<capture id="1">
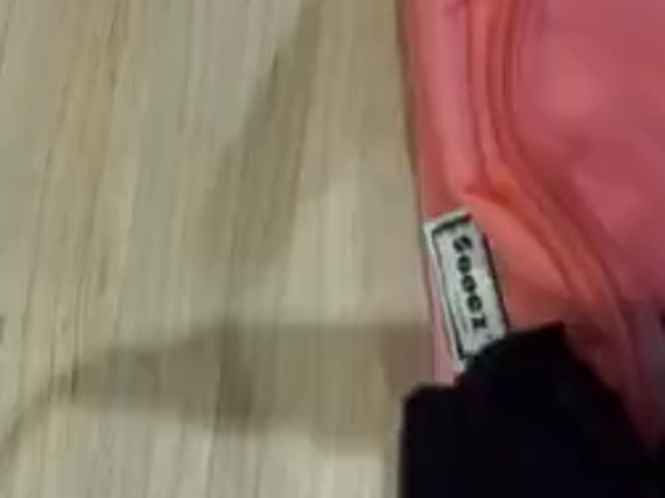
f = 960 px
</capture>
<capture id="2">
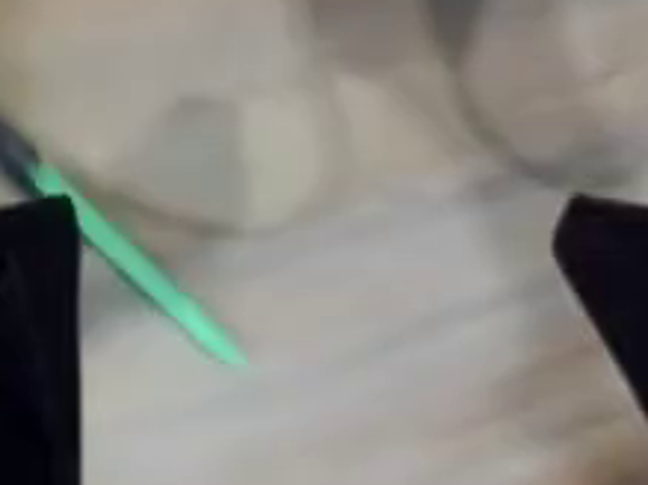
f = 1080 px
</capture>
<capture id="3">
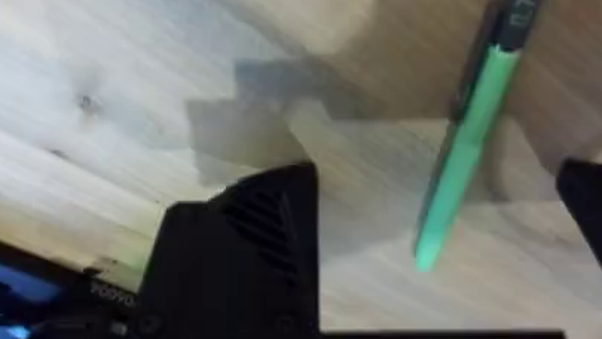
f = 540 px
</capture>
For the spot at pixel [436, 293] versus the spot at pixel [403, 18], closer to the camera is the spot at pixel [403, 18].
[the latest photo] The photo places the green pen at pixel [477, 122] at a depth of 18.4 centimeters.
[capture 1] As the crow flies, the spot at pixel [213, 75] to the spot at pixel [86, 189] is 4.9 centimeters.
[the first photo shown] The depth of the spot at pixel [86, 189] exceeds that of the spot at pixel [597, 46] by 8.9 centimeters.
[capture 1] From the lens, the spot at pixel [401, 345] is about 26.2 centimeters away.
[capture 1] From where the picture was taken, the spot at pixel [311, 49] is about 28.0 centimeters away.
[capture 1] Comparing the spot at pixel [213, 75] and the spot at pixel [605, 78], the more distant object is the spot at pixel [213, 75].
